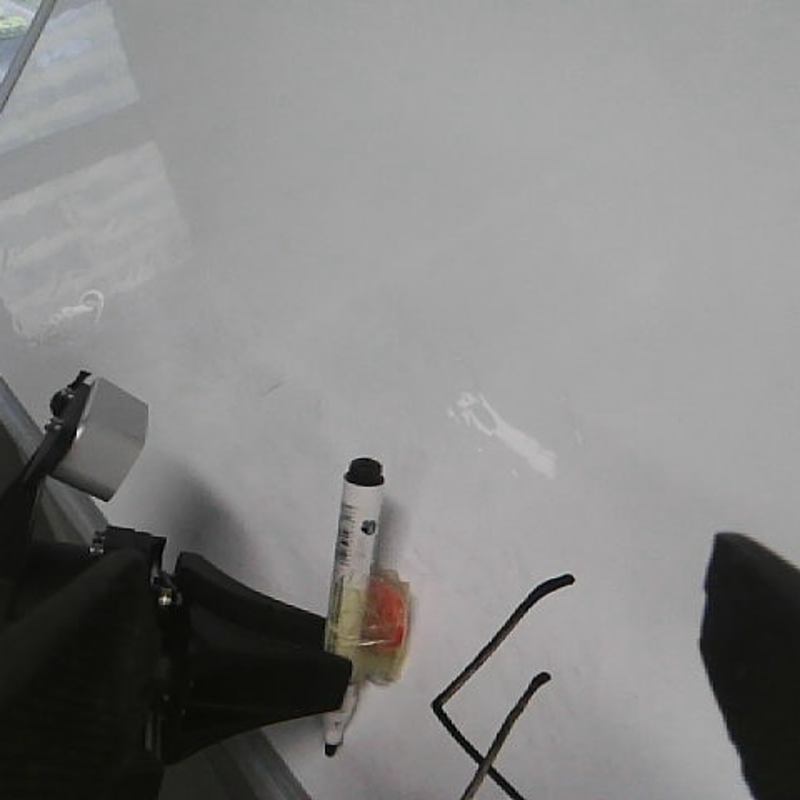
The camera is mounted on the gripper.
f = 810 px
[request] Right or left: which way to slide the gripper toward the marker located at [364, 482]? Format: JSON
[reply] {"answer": "left"}
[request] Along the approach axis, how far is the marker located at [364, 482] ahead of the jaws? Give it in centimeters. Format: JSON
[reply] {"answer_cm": 21.0}
